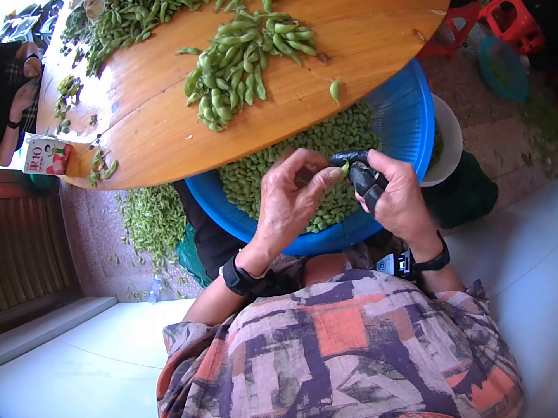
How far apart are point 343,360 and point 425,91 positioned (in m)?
0.34

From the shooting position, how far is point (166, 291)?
1.09m

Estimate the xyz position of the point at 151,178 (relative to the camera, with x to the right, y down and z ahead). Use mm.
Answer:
(-175, -40, 291)

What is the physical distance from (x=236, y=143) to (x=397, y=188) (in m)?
0.19

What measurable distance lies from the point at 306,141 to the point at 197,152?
0.20 metres

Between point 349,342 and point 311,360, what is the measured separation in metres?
0.04

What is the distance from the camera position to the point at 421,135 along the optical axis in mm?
280

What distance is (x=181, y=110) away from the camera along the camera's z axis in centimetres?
27.6

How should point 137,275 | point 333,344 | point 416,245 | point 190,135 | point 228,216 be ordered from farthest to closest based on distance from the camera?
point 137,275 > point 228,216 > point 190,135 > point 416,245 > point 333,344

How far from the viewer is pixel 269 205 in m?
0.26

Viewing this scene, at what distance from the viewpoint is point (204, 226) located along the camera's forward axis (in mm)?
427

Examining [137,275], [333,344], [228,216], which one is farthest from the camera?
[137,275]

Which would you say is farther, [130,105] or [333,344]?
[130,105]

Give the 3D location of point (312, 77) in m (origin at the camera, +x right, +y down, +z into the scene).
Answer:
(0.040, -0.159, 0.254)

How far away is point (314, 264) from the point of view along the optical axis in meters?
0.33

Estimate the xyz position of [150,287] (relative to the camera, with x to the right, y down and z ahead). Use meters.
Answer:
(-0.677, 0.421, 1.075)

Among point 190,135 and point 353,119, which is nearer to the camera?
point 190,135

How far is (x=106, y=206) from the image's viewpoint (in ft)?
3.59

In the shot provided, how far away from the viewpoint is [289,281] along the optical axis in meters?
0.32

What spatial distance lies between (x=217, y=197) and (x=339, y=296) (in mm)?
255

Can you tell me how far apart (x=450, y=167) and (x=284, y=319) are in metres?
0.68

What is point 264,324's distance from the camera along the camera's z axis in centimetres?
24.2

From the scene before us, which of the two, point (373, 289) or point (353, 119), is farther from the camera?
point (353, 119)
